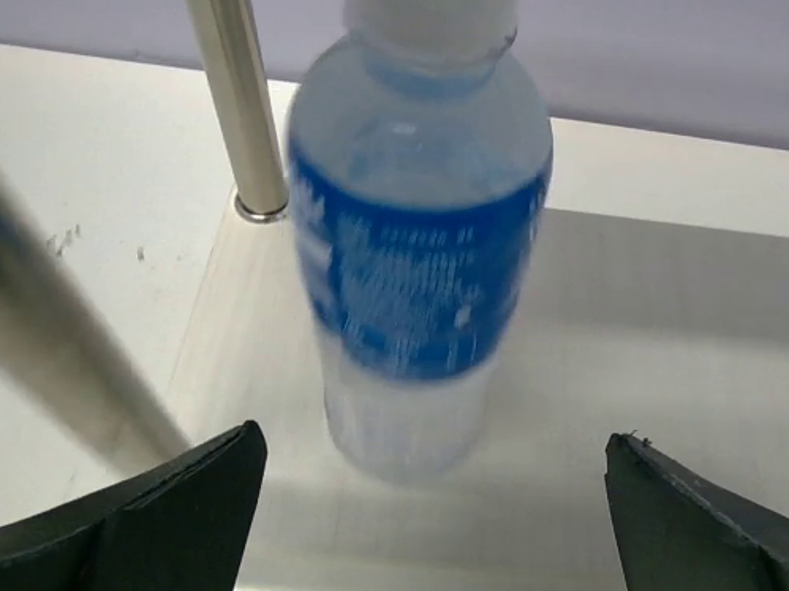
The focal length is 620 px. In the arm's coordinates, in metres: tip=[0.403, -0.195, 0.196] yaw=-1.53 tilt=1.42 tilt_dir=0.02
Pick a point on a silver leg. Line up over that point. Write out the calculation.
Silver leg: pixel (218, 10)
Going straight down, the gripper lands at: (403, 560)
Offset right in the image ≈ -0.086 m
Offset up in the image ≈ 0.170 m
Image right, in the arm's axes = (cos(yaw), sin(yaw)) = (cos(-1.53), sin(-1.53)) = (0.041, -0.999)
Image up, in the arm's axes = (-sin(yaw), cos(yaw)) = (0.999, 0.041)
Move = offset right × image right + offset up × image up = -0.086 × (0.041, -0.999) + 0.170 × (0.999, 0.041) = (0.166, 0.093) m
Goal = tip + move = (0.403, -0.195) + (0.166, 0.093) = (0.569, -0.102) m
Length of the move = √(0.166² + 0.093²) = 0.190 m
Already lined up (within 0.02 m)? 0.190 ≥ 0.02, so no
